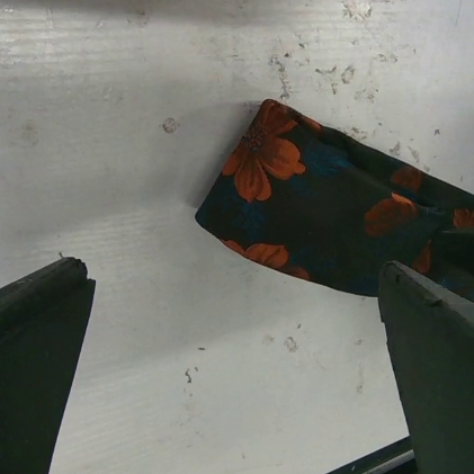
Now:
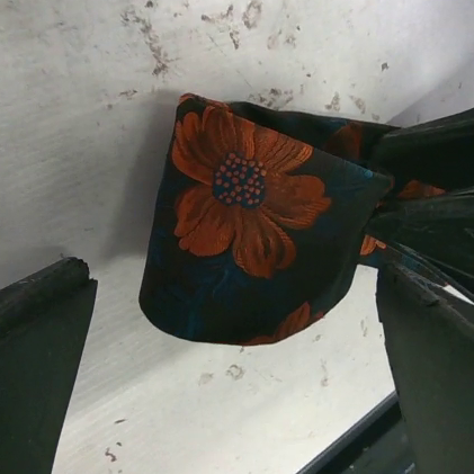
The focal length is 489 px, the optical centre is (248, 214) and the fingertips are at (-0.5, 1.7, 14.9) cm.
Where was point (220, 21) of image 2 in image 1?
[326, 75]
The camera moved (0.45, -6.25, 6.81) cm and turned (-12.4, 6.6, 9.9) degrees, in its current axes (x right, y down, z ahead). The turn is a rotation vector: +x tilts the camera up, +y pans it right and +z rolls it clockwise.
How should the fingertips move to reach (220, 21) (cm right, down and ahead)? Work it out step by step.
Match in image 1: (326, 75)
Lens distortion: small
With the camera's turn undone = (326, 75) rotated by (12.4, -6.6, -9.9) degrees = (237, -54)
Disparity in y = -54 - 21 = -75 px
Pixels from centre = -54 - 214 = -268 px
Depth = (focal length * move down - pixels from centre * move ahead) / disparity = (489 * (-6.25) - (-268) * 6.81) / (-75) = (-3056.25 - (-1825.08)) / (-75) = -1231.17 / (-75) = 16.4 cm
Right of the camera = (x - centre x) * depth / focal length = (220 - 248) * 16.4 / 489 = -0.9 cm
Down from the camera = (y - centre y) * depth / focal length = (21 - 214) * 16.4 / 489 = -6.5 cm
From the fingertips = (right, down, depth) - fingertips = (-0.9, -6.5, 16.4) - (-0.5, 1.7, 14.9) = (-0.4, -8.2, 1.5) cm
If I closed now, would that point be between the fingertips? no
